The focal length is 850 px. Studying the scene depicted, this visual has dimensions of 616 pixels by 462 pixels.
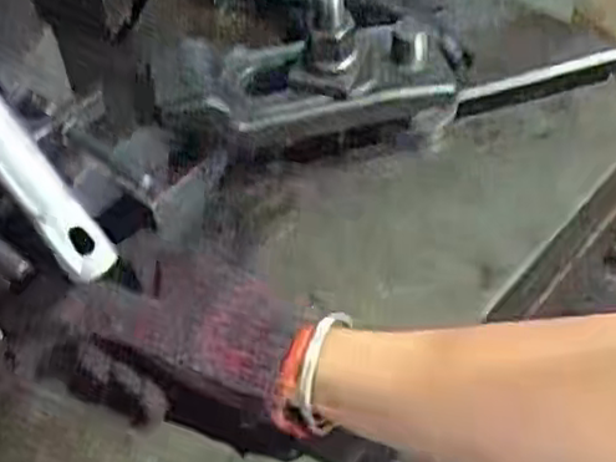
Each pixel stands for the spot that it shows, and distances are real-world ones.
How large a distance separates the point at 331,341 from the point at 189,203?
186mm

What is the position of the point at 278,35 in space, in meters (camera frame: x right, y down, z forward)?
(-0.026, -0.168, 0.728)

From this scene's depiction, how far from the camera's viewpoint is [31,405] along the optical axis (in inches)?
19.67

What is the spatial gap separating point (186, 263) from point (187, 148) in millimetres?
119

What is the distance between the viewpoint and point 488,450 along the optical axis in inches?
15.31

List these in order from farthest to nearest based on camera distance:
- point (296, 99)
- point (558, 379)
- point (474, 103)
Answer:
1. point (474, 103)
2. point (296, 99)
3. point (558, 379)

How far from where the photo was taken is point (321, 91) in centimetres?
54.5

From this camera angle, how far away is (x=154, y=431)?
0.476 m

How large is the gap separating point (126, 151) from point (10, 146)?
9.7cm

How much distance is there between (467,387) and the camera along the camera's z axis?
1.276 ft

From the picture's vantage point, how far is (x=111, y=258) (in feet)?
1.581

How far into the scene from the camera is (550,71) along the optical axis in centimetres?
63.6

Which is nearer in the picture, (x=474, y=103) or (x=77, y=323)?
(x=77, y=323)

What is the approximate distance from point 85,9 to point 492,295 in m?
0.330

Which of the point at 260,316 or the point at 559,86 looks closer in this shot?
the point at 260,316

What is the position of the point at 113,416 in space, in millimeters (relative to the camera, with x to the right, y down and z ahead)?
(-111, 106, 488)

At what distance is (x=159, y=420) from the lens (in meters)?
0.476

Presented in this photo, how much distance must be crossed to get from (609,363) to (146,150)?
12.36 inches

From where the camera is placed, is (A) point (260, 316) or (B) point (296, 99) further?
(B) point (296, 99)

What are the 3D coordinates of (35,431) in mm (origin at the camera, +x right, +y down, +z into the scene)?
(-157, 115, 491)

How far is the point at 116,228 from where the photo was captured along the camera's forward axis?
0.565m

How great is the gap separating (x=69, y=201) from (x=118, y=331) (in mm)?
81

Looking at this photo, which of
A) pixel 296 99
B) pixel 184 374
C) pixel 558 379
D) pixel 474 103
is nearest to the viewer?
pixel 558 379
